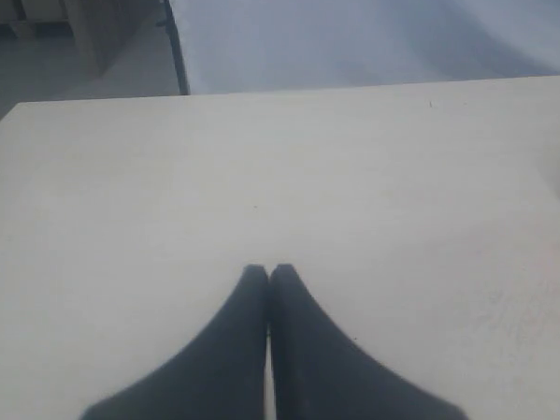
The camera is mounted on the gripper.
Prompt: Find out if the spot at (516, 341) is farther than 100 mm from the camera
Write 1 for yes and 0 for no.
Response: 1

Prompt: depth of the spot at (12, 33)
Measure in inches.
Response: 116.4 in.

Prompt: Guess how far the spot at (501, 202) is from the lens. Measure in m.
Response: 0.426 m.

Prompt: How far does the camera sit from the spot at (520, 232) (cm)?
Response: 39.2 cm.

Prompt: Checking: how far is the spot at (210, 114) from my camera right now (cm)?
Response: 59.8 cm.

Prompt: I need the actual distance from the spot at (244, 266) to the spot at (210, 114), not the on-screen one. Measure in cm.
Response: 28.7 cm.

